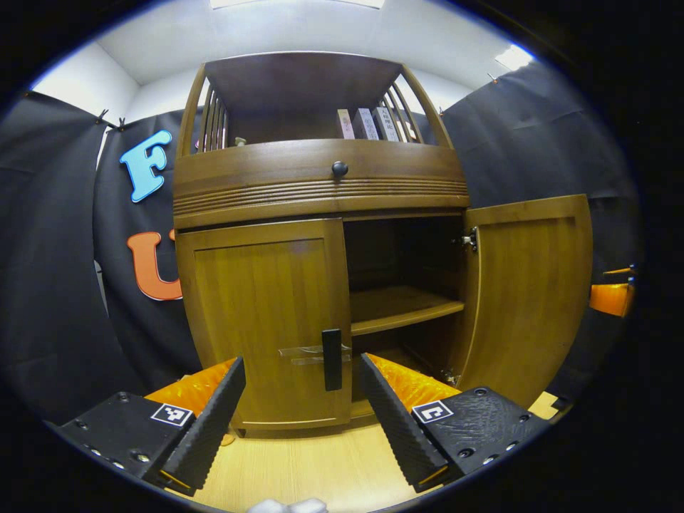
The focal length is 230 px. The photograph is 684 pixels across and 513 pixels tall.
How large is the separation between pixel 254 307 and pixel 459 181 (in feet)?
1.603

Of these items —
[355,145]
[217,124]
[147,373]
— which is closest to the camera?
[355,145]

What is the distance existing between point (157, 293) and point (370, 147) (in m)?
0.881

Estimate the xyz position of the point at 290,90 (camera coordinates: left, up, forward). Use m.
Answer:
(0.138, 0.626, 0.547)

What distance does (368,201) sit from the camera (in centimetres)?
36.8

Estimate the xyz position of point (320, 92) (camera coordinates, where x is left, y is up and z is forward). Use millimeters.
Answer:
(42, 633, 583)

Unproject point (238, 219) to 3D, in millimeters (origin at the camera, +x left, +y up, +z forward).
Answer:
(157, 66, 318)

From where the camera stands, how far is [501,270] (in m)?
0.351

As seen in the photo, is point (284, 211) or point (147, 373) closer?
point (284, 211)

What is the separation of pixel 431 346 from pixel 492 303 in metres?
0.274

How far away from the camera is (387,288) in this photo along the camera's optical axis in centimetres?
69.7

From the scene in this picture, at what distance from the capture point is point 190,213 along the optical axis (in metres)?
0.297

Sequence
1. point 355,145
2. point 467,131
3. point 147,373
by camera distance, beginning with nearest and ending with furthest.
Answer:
point 355,145 → point 147,373 → point 467,131

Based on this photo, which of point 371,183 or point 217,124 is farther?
point 217,124

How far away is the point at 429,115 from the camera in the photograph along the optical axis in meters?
0.440

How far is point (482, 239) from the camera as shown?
1.284ft

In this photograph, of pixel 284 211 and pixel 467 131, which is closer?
pixel 284 211

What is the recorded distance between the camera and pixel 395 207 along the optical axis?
38.0 cm

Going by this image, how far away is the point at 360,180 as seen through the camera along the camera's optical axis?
0.366 meters

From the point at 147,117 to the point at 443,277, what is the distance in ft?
4.621

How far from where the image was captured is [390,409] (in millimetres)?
86

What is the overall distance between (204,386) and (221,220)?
0.953 feet

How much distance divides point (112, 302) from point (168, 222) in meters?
0.468
